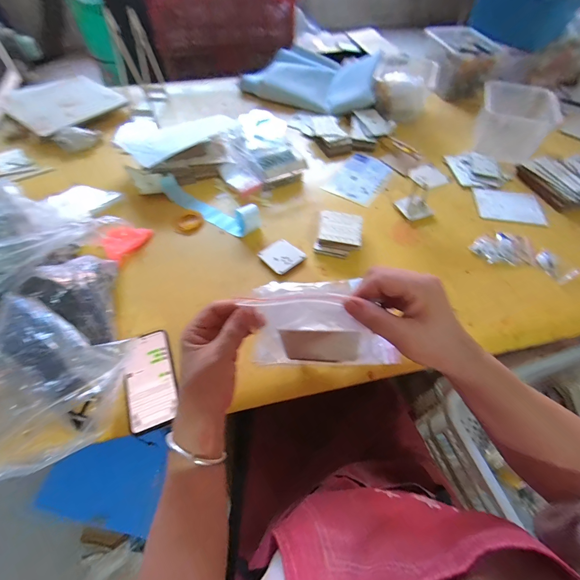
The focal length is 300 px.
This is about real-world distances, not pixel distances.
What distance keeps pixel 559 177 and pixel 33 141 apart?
4.859 ft

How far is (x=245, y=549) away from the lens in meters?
0.460

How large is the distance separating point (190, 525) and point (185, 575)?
1.48 inches

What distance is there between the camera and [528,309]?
0.576 metres

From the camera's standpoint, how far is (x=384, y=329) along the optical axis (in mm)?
283

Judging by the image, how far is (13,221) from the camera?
1.511ft

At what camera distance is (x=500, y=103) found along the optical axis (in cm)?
92.4

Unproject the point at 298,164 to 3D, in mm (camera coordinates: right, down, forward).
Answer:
(21, -321, 771)

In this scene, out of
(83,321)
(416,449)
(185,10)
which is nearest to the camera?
(83,321)

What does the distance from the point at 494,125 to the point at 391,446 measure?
0.969 metres

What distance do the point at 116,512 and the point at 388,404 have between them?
64.4cm

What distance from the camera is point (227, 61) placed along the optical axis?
159.5 centimetres

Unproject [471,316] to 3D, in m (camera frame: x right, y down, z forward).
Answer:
(0.344, 0.051, 0.573)

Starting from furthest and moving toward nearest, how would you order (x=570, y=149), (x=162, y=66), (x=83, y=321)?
(x=162, y=66) > (x=570, y=149) > (x=83, y=321)

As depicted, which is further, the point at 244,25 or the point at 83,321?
the point at 244,25

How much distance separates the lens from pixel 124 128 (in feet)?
3.109

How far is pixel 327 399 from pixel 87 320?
0.450 meters

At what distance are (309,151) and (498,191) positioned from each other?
531mm

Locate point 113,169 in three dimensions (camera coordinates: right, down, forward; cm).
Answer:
(-48.6, -33.2, 83.2)

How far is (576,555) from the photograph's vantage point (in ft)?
0.904

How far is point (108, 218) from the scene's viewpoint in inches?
25.30

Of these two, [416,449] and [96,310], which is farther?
[416,449]

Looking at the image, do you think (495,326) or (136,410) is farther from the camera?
(495,326)
